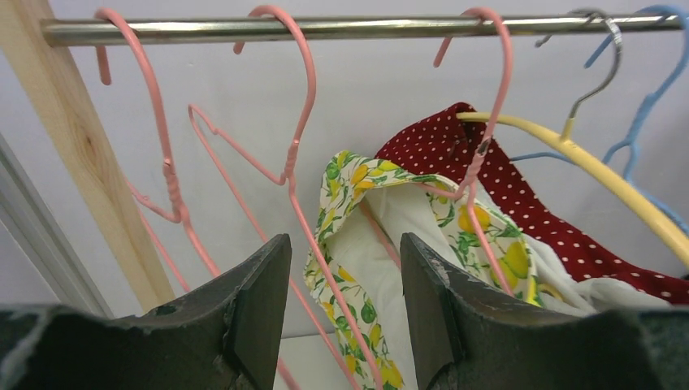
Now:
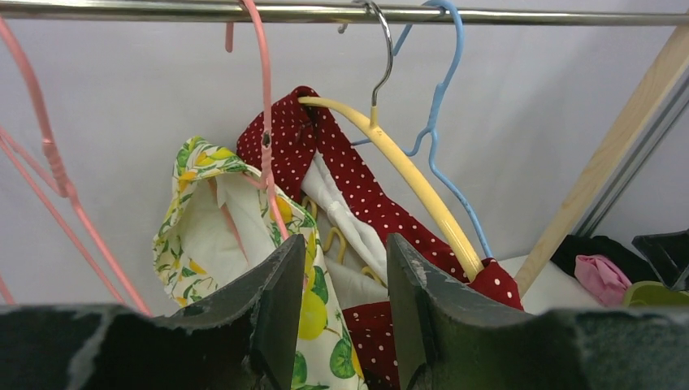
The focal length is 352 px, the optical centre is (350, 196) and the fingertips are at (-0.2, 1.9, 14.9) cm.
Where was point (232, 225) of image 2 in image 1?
[384, 236]
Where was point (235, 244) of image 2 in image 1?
[385, 254]
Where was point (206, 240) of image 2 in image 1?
[356, 249]
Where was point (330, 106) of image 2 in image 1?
[500, 121]
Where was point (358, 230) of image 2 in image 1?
[532, 245]
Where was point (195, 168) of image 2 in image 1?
[368, 178]
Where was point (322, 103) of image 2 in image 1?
[486, 118]
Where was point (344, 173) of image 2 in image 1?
[499, 189]
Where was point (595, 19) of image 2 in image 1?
out of view
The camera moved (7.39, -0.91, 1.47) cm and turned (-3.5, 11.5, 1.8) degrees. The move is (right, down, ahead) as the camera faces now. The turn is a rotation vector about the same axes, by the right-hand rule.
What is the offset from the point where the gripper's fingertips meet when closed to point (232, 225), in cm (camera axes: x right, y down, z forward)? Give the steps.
Match in image 1: (384, 236)
Lens distortion: small
With the camera's turn undone = (384, 236) rotated by (3.5, -11.5, -1.8) degrees = (314, 214)
Shift in x = 314 - 232 = 82 px
Pixels from centre = 314 - 350 = -36 px
Depth = (focal length × move right - pixels from centre × move ahead) / shift = (352 × 7.39 - (-36) × 1.47) / 82 = (2601.28 - (-52.92)) / 82 = 2654.2 / 82 = 32.4 cm
Right of the camera = (x - centre x) × depth / focal length = (232 - 350) × 32.4 / 352 = -10.9 cm
Down from the camera = (y - centre y) × depth / focal length = (225 - 196) × 32.4 / 352 = 2.7 cm
From the fingertips = (right, down, depth) - fingertips = (-10.9, 2.7, 32.4) - (-0.2, 1.9, 14.9) = (-10.7, 0.8, 17.5) cm
Between the fingers? no
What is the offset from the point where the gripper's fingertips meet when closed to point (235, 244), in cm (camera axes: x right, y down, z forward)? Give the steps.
Match in image 1: (385, 254)
Lens distortion: small
With the camera's turn undone = (385, 254) rotated by (3.5, -11.5, -1.8) degrees = (316, 232)
Shift in x = 316 - 235 = 81 px
Pixels from centre = 316 - 350 = -34 px
Depth = (focal length × move right - pixels from centre × move ahead) / shift = (352 × 7.39 - (-34) × 1.47) / 81 = (2601.28 - (-49.98)) / 81 = 2651.26 / 81 = 32.7 cm
Right of the camera = (x - centre x) × depth / focal length = (235 - 350) × 32.7 / 352 = -10.7 cm
Down from the camera = (y - centre y) × depth / focal length = (244 - 196) × 32.7 / 352 = 4.5 cm
From the fingertips = (right, down, depth) - fingertips = (-10.7, 4.5, 32.7) - (-0.2, 1.9, 14.9) = (-10.5, 2.6, 17.8) cm
Between the fingers? no
